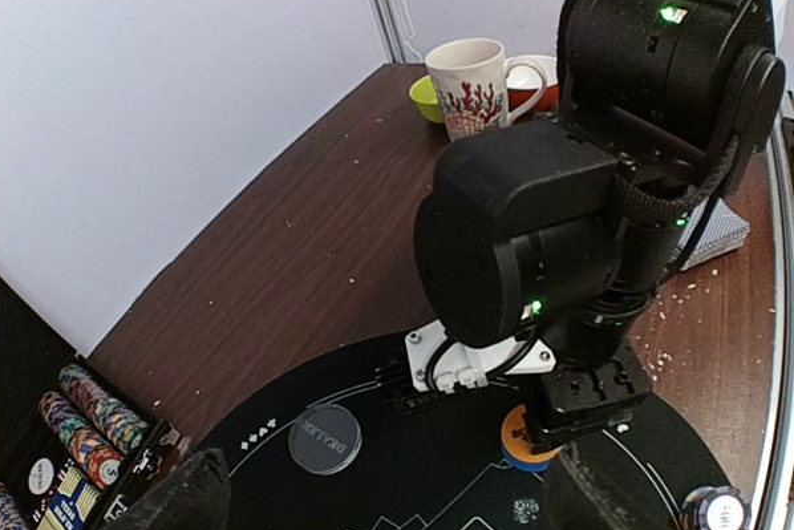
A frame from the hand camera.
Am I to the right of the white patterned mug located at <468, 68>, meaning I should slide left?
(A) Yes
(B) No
B
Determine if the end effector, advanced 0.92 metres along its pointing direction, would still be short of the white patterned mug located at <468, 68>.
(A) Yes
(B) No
B
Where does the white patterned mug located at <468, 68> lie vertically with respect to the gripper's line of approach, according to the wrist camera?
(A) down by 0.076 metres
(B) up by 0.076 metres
B
